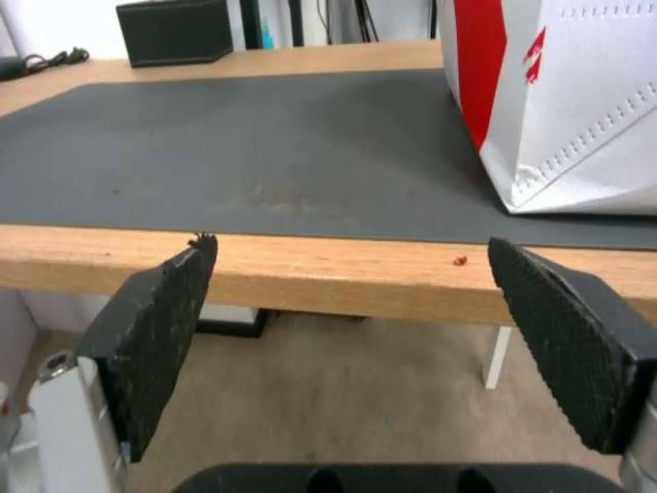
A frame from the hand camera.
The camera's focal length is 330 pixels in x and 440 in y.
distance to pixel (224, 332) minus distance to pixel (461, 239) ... 41.9 inches
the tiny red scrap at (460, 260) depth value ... 9.2 inches
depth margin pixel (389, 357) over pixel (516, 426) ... 7.3 inches
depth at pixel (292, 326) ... 51.8 inches
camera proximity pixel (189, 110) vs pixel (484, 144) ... pixel (484, 144)
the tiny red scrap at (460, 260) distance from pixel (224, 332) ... 47.7 inches
